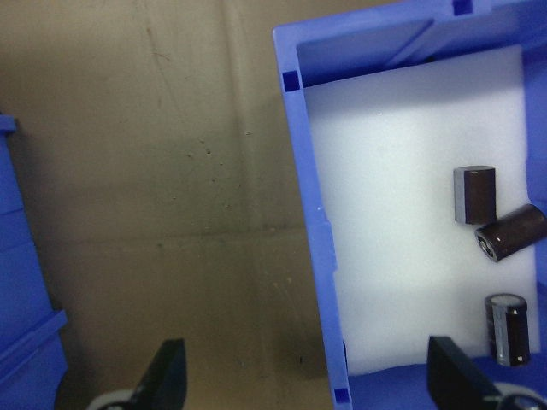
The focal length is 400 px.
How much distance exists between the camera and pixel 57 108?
35.9 centimetres

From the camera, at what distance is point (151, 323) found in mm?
389

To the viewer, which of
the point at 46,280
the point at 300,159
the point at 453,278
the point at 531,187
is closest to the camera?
the point at 300,159

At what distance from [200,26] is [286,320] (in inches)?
11.00

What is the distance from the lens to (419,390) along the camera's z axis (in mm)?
342

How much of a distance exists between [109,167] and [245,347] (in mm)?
215

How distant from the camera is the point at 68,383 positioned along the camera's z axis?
0.405 m

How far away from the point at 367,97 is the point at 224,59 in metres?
0.128

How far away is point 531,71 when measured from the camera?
303mm

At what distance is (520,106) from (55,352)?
0.471 meters

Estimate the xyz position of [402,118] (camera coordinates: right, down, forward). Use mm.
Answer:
(103, -70, 323)

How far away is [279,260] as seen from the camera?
1.218 ft

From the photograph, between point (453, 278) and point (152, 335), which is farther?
point (152, 335)

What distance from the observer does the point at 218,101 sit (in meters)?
0.351

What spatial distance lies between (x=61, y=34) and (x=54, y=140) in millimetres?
94

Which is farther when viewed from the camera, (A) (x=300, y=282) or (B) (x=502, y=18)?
(A) (x=300, y=282)

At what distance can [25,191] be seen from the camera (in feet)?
1.227

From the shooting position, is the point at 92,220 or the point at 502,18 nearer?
the point at 502,18

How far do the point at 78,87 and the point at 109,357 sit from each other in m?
0.263

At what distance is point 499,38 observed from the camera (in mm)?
277

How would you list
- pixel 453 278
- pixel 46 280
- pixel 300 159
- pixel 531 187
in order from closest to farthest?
pixel 300 159 → pixel 531 187 → pixel 453 278 → pixel 46 280

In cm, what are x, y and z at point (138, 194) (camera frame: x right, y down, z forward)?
(-12.9, -0.9, 36.9)

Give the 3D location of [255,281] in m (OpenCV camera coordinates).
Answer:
(-0.020, 0.073, 0.376)
